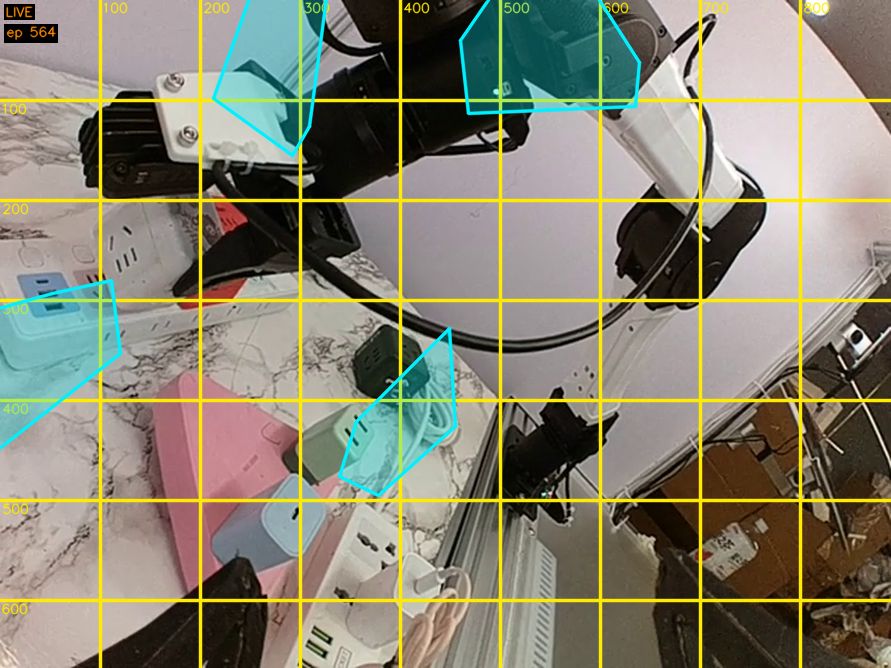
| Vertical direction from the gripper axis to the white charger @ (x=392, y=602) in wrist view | down |
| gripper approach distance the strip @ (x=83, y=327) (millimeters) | 133 |
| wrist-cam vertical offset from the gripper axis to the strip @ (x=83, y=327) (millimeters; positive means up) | +7 |
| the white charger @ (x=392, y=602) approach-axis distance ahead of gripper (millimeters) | 72 |
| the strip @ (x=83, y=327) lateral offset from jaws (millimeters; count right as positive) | -213 |
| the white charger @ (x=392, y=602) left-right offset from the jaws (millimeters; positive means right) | -32 |
